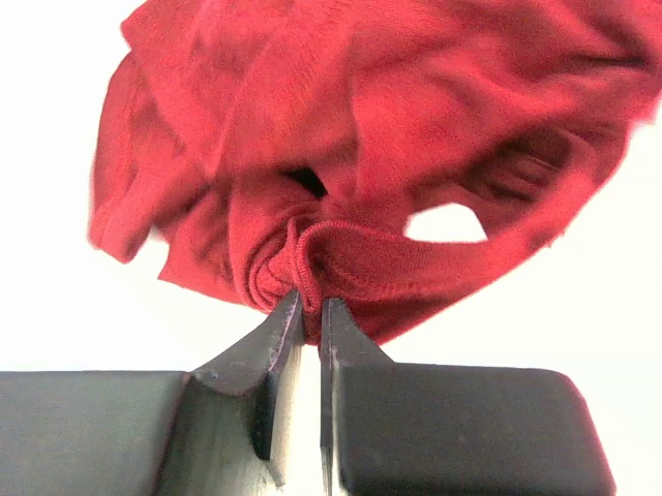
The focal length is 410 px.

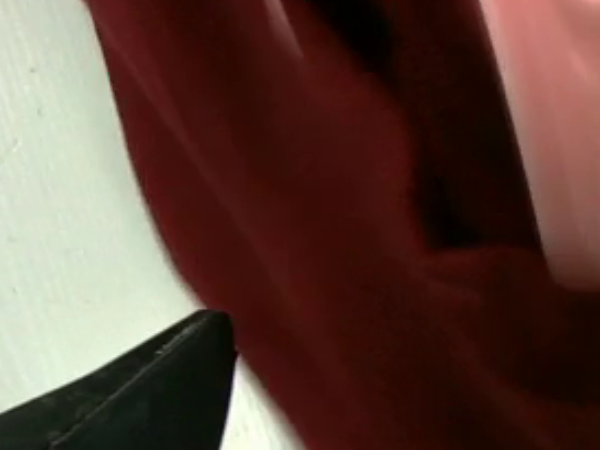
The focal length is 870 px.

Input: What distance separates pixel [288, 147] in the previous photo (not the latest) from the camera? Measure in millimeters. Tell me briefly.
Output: Roughly 158 mm from the viewpoint.
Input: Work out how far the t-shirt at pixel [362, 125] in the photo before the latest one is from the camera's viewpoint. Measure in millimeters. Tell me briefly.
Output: Depth: 154 mm.
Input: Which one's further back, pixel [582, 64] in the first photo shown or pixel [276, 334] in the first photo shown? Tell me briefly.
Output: Pixel [582, 64] in the first photo shown is the farther one.
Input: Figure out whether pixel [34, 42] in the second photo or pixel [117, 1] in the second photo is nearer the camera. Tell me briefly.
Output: Pixel [117, 1] in the second photo, it seems.
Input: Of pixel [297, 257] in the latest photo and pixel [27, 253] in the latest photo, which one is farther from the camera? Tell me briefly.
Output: Pixel [27, 253] in the latest photo is more distant.
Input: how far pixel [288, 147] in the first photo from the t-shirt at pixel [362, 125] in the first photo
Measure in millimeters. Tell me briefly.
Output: Roughly 30 mm.
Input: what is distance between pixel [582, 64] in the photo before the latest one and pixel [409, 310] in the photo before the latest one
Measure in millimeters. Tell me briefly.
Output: It's about 127 mm.
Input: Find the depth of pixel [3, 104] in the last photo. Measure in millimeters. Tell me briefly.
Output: Somewhere near 382 mm.
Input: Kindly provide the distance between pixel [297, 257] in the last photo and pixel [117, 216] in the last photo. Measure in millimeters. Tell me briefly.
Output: My estimate is 270 mm.
